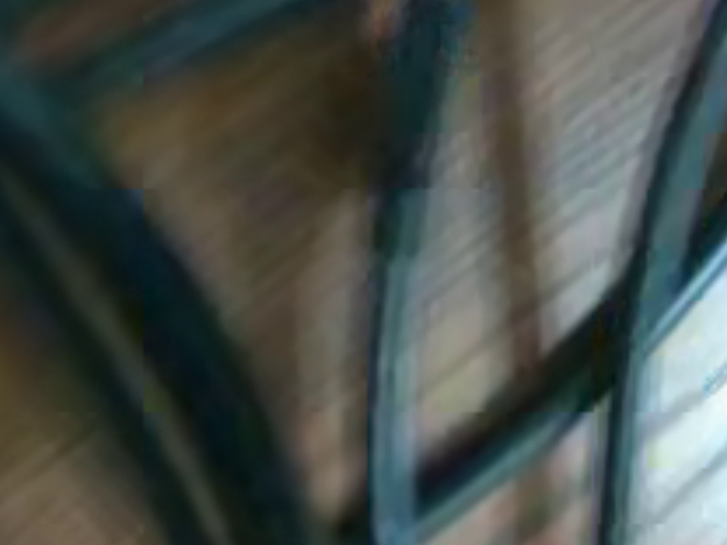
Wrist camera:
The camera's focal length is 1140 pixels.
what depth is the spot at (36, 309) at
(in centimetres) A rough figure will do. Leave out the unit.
12

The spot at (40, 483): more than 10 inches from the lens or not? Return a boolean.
False

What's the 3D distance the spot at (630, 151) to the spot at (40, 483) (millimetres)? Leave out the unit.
85

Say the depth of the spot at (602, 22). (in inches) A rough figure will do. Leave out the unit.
6

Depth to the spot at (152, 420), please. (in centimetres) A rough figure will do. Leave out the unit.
12

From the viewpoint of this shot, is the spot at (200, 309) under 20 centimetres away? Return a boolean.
True

